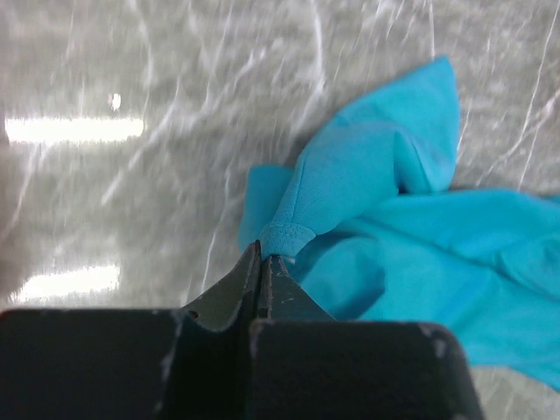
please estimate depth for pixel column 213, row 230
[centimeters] 25.4
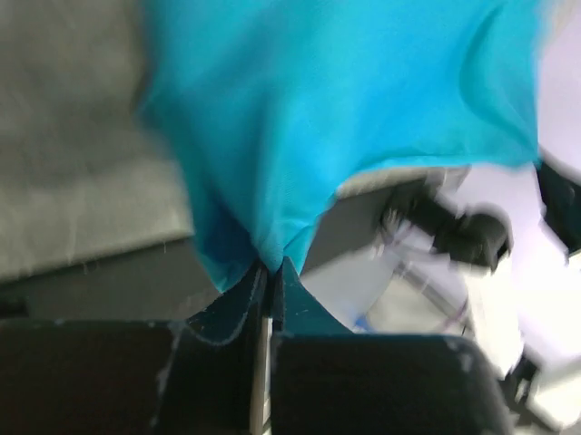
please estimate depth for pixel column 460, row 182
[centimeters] 77.6
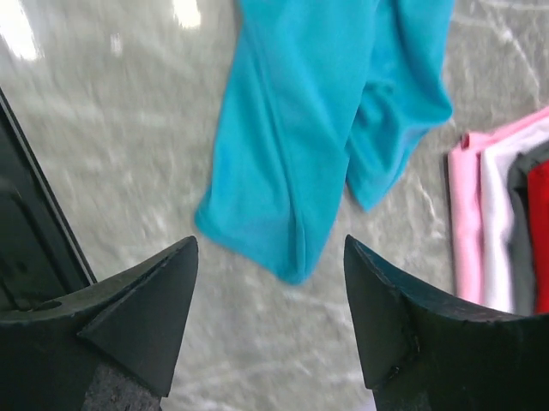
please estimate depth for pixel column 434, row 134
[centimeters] 33.1
